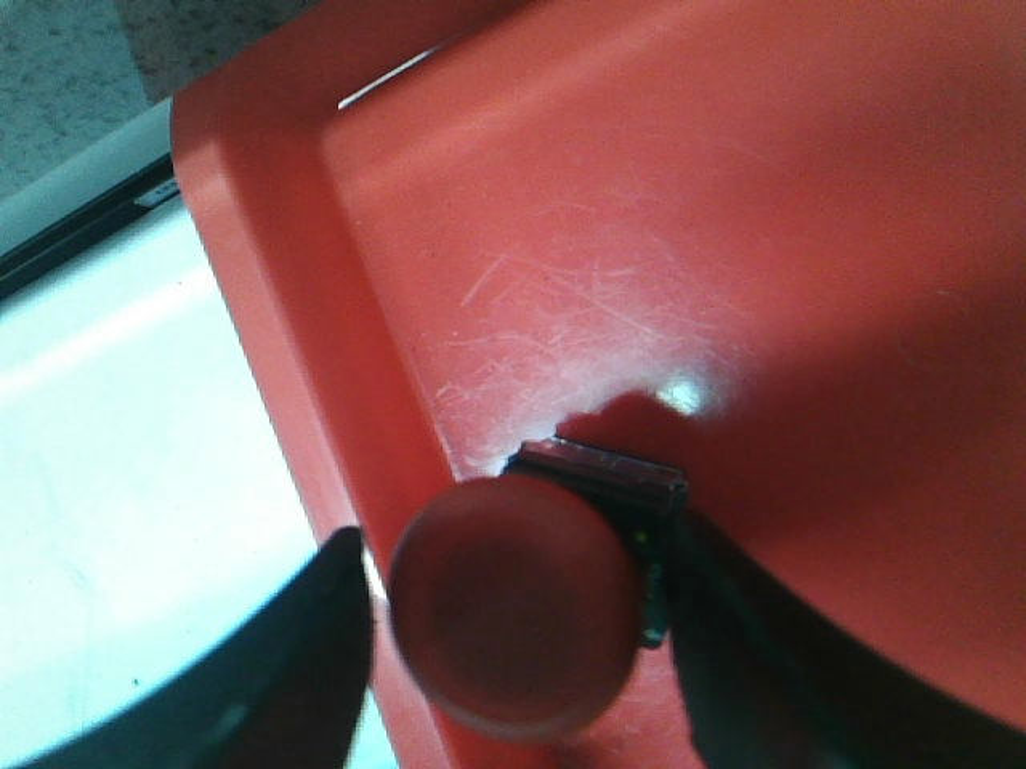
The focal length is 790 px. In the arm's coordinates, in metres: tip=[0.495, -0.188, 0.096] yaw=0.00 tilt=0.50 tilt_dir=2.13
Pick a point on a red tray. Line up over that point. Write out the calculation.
Red tray: at (707, 236)
Spot straight below the gripper: (528, 582)
Gap right in the picture: about 0.025 m
Gap up in the picture: about 0.063 m
Picture right, in the arm's axes = (cos(yaw), sin(yaw)) = (cos(0.00), sin(0.00)) = (1.000, 0.000)
Picture up, in the arm's axes = (-sin(yaw), cos(yaw)) = (0.000, 1.000)
Move = gap right * picture right + gap up * picture up = 0.025 * (1.000, 0.000) + 0.063 * (0.000, 1.000) = (0.025, 0.063) m
New position = tip + move = (0.495, -0.188) + (0.025, 0.063) = (0.520, -0.125) m
Distance to move = sqrt(0.025^2 + 0.063^2) = 0.068 m
Lined up before the move (within 0.02 m)? 0.068 >= 0.02, so no
